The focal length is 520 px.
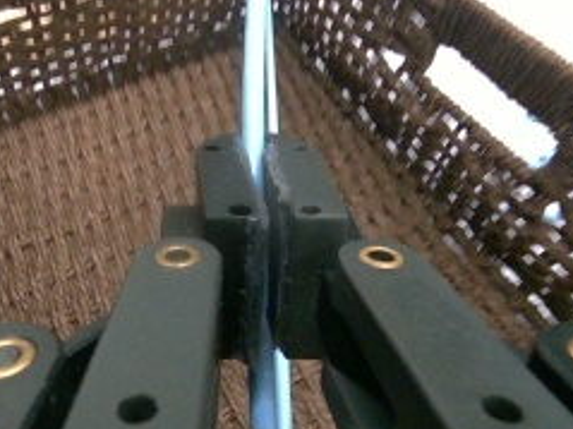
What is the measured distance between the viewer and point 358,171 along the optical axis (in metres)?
0.321

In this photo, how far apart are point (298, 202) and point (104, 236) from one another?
0.209m

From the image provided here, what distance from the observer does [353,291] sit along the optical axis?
0.075m

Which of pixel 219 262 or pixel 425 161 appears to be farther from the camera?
pixel 425 161

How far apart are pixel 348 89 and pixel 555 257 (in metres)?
0.156

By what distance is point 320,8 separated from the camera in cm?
34.1

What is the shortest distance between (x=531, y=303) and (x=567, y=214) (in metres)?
0.056

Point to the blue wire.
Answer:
(257, 46)

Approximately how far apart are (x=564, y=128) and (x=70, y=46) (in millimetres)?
274

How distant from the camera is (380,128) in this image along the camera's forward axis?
1.078 ft

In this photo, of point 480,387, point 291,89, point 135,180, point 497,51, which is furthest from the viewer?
point 291,89

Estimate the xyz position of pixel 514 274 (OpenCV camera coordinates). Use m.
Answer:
(0.114, 0.031, 0.282)

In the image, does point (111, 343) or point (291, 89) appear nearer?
point (111, 343)

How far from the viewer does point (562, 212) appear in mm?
246

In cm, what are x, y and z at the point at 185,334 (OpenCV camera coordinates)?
(-1.3, 1.5, 6.3)

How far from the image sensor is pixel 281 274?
3.52 inches

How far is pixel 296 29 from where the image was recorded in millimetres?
371

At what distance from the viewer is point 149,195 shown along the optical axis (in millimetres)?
292
